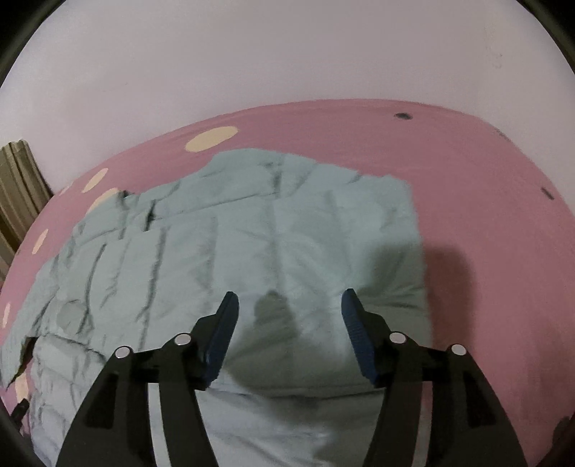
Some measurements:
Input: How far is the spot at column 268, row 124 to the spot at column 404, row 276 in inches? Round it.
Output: The spot at column 268, row 124 and the spot at column 404, row 276 are 14 inches apart.
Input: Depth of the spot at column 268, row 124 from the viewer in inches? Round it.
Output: In this image, the depth of the spot at column 268, row 124 is roughly 15 inches.
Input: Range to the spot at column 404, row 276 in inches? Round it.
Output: Measured from the camera, the spot at column 404, row 276 is 6 inches away.
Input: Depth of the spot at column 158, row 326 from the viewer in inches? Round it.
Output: The spot at column 158, row 326 appears at a camera distance of 6 inches.
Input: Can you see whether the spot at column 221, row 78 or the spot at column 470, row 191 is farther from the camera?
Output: Looking at the spot at column 221, row 78 and the spot at column 470, row 191, the one further back is the spot at column 221, row 78.
